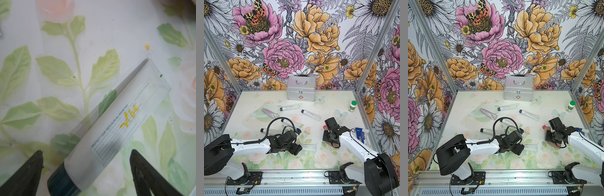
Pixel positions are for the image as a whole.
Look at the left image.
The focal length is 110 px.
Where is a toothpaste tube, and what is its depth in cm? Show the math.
Location: (117, 122)
Edges: (95, 122), (122, 146)
Span in pixels = sqrt((122 - 95)**2 + (146 - 122)**2) = 36 px
Real span ~ 4.0 cm
Depth = focal length * real span / span in pixels = 110 * 4.0 / 36 = 12.2 cm
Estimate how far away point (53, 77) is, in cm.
12.0
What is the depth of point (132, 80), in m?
0.136
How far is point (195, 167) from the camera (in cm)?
14.6
